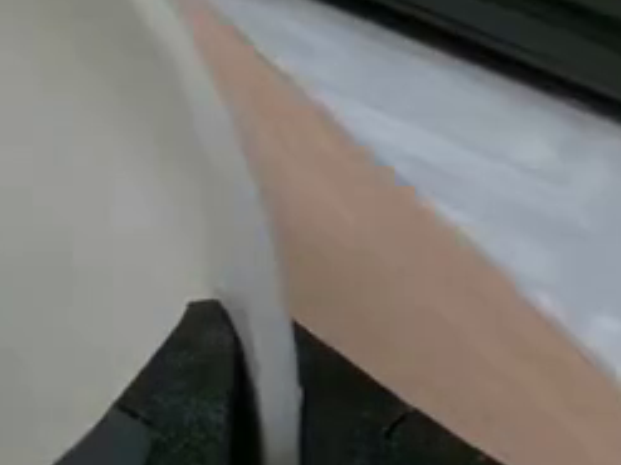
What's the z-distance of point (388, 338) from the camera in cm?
14.6 cm.

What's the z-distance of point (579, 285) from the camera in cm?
18.0 cm.

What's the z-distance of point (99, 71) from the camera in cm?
10.7 cm.

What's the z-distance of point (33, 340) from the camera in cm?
12.2 cm.

